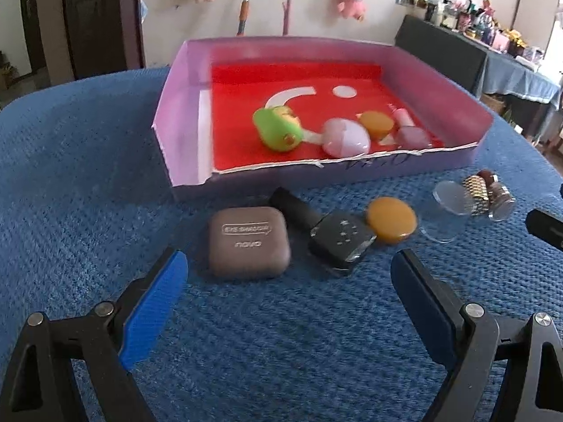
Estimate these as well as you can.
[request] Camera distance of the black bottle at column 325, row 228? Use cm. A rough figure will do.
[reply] Roughly 18 centimeters.
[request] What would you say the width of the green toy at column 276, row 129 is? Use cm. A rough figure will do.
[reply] 4 centimeters or so.
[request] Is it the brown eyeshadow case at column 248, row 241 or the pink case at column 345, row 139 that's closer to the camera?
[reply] That's the brown eyeshadow case.
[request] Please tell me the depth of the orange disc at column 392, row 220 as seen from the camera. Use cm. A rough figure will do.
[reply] Maybe 18 centimeters.
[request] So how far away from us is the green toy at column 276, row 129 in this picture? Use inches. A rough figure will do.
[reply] Maybe 9 inches.
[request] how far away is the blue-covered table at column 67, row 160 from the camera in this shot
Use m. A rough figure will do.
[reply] The depth is 0.22 meters.
